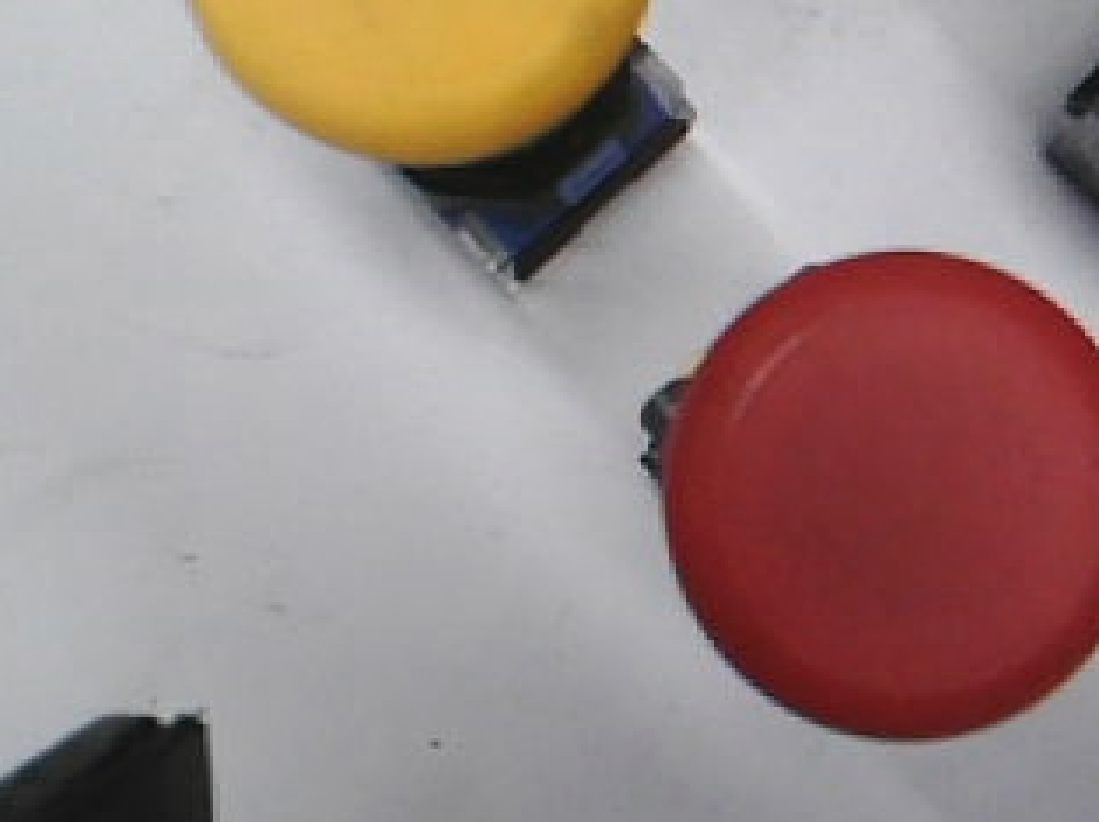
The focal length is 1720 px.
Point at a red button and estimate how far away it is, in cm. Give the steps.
Location: (897, 452)
Opposite edges: (735, 326), (1077, 667)
Apparent size = sqrt((1077 - 735)^2 + (667 - 326)^2) = 483 px
Actual size ≈ 3.8 cm
Depth = focal length * actual size / apparent size = 1720 * 3.8 / 483 = 13.5 cm
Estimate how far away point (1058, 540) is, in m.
0.134
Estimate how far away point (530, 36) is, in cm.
13.6
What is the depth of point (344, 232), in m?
0.206
